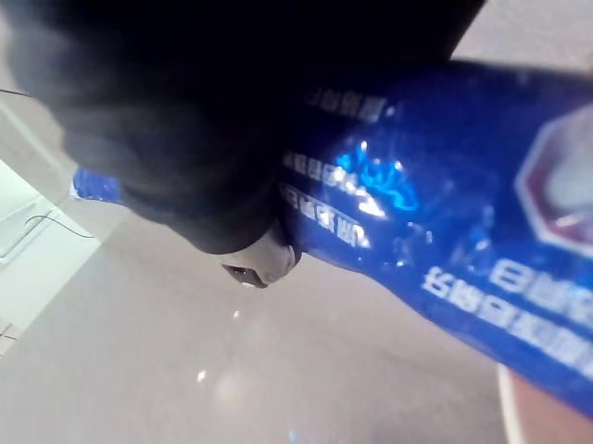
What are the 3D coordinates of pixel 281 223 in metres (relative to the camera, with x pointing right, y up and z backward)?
(-0.002, 0.003, -0.084)

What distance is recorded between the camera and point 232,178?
6.5 centimetres

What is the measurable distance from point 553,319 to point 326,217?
4.9 cm

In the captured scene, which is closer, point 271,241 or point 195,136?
point 195,136

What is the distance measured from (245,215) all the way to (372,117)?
0.04 meters

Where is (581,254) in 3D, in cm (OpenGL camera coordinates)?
(4.8, -0.4, -4.5)

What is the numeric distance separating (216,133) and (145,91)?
0.045 ft

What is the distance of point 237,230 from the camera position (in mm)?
78

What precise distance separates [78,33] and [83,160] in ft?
0.10

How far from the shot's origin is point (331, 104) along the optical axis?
0.07m

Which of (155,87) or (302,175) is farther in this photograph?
(302,175)

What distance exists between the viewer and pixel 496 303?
2.16 inches

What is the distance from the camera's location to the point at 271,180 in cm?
7.2

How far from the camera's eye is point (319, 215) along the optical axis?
0.248 feet

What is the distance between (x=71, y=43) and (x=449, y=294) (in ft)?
0.27

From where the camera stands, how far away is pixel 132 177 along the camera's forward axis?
0.208 feet

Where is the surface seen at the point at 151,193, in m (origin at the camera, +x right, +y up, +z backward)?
(-0.034, 0.009, -0.068)

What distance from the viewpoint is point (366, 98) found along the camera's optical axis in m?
0.06

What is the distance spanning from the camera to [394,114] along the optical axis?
0.06m
